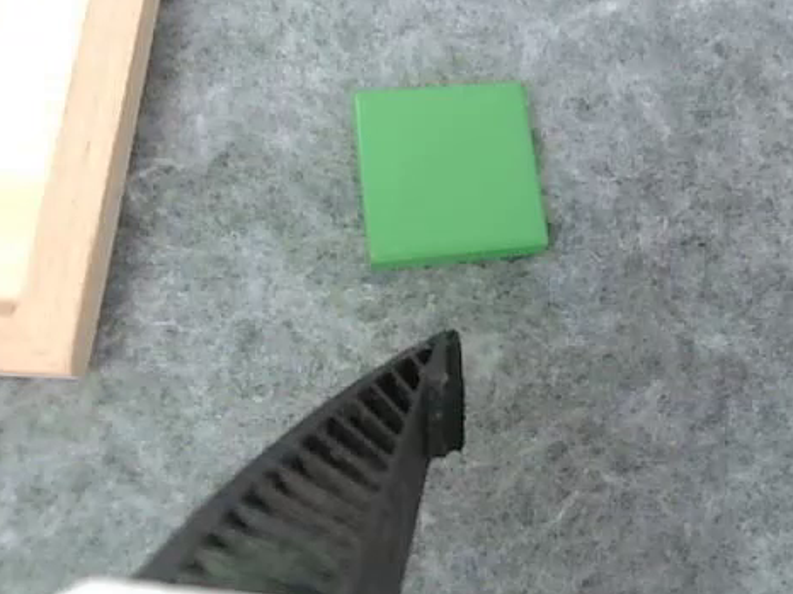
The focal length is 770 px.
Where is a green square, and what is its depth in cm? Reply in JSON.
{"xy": [451, 174], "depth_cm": 15.6}
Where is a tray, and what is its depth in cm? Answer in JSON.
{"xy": [101, 118], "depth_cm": 14.5}
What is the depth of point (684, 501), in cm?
15.6
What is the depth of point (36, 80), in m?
0.155
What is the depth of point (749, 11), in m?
0.188
